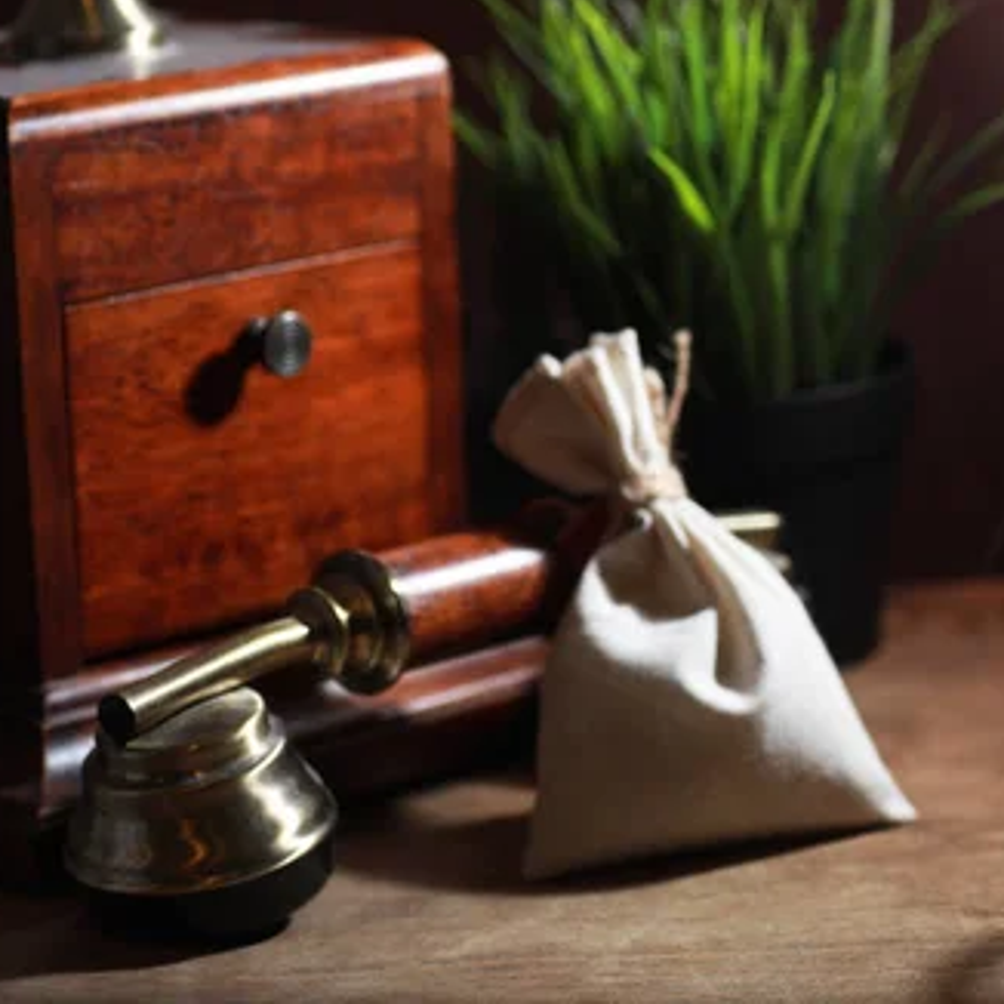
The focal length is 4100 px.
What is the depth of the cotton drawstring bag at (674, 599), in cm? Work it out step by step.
Edges: (629, 328), (708, 846)
Actual span ~ 13.2 cm
Span in the image = sqrt((708 - 629)**2 + (846 - 328)**2) = 524 px
Distance from the camera = focal length * actual span / span in the image = 4100 * 13.2 / 524 = 103.3 cm
